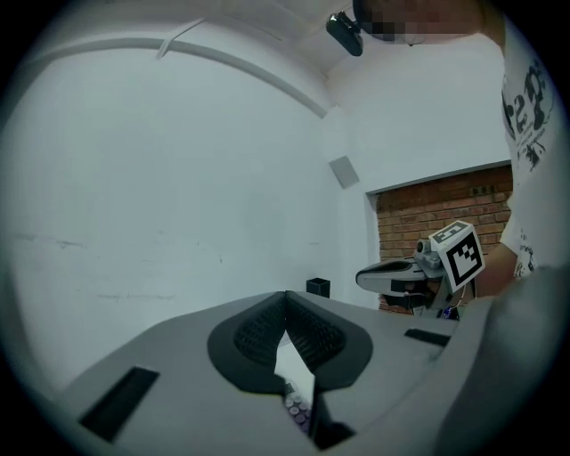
Based on this photo, what's the distance between the spot at column 197, row 120 and the spot at column 273, row 223 in cm? Write numbers in words.

fifty-nine centimetres

Distance to the spot at column 197, row 120 exceeds distance to the spot at column 181, row 273 by how much in cm? Write numbers in words.

six centimetres

Tell me: the spot at column 286, row 129 or the spot at column 354, row 204, which is nearer the camera?

the spot at column 286, row 129

How much depth separates the spot at column 314, row 257 from the spot at column 357, row 201 in cm? Write numbers in words.

eighteen centimetres

How far is the spot at column 273, row 223 from me, looking through this camera in cm? Write numbers in words.

sixty-two centimetres

Give the 3D distance separating the spot at column 357, row 201 and the spot at column 354, row 204. Measure in cm. Write numbers in words.

three centimetres

